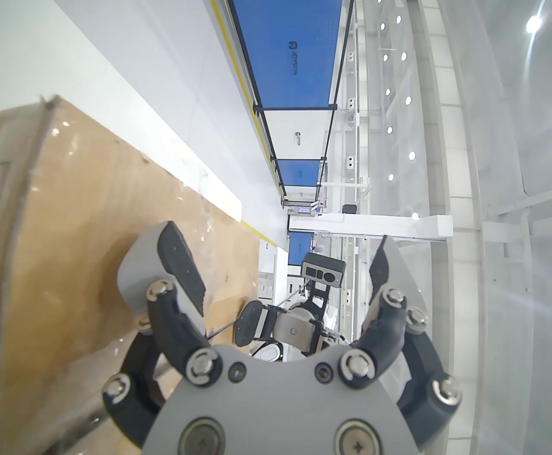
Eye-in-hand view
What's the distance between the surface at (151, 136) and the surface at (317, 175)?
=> Best guess: 4.61 metres.
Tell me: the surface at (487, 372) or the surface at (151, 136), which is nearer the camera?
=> Going with the surface at (151, 136).
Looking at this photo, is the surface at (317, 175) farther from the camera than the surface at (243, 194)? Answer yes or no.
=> yes
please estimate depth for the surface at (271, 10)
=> Somewhere near 1.69 metres.
